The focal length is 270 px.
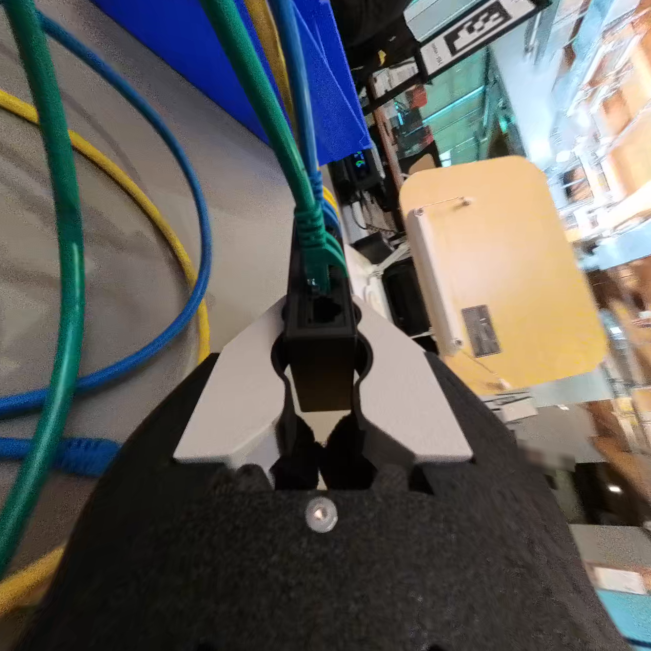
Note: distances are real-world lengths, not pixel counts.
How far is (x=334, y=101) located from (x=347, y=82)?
0.146m

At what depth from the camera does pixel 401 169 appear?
9.089 ft

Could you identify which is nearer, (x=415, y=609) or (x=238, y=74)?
(x=415, y=609)

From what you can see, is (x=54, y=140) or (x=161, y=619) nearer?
(x=161, y=619)

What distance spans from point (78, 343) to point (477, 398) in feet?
0.448

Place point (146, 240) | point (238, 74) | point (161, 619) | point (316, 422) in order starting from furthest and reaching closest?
point (316, 422), point (146, 240), point (238, 74), point (161, 619)

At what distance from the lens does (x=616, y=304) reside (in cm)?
450.5

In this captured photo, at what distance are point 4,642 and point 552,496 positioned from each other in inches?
6.16

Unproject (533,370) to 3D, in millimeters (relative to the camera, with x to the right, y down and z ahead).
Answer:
(286, 62, 376)

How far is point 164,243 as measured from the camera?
167 millimetres

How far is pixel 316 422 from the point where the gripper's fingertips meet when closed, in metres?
0.152

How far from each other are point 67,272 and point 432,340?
7.853ft

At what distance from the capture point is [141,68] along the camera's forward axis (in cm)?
18.8

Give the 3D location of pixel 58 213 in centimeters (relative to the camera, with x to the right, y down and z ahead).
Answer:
(-9.7, -4.1, 9.9)

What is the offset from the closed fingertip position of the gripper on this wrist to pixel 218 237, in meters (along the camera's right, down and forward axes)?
(-0.082, -0.053, 0.059)

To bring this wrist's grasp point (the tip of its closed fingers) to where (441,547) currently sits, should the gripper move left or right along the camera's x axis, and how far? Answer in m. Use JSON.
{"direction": "right", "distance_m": 0.020}

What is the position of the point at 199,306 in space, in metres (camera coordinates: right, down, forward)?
(-0.078, -0.012, 0.169)

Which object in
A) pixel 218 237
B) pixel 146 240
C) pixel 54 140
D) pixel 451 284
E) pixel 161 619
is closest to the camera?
pixel 161 619

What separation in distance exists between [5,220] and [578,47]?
5.394m

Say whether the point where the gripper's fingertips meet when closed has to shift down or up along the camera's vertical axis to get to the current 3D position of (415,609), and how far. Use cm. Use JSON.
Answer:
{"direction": "down", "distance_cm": 5.6}

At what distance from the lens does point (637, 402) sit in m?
3.940

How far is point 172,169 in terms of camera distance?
18.9 centimetres

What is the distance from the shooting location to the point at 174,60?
0.209m

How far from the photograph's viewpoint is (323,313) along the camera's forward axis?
0.326ft

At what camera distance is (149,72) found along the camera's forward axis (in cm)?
19.3

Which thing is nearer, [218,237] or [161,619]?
[161,619]

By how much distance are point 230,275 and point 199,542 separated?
0.616 feet
